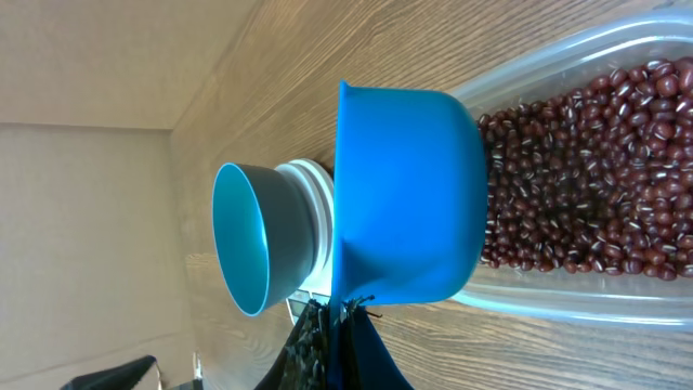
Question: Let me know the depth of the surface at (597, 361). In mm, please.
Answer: approximately 206 millimetres

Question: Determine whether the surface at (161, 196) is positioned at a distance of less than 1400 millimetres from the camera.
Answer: yes

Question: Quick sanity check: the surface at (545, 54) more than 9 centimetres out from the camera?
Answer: yes

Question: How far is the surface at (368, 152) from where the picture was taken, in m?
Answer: approximately 0.095 metres

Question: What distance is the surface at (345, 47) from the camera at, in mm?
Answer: approximately 363 millimetres

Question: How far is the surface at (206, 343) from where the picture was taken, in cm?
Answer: approximately 94.9 centimetres

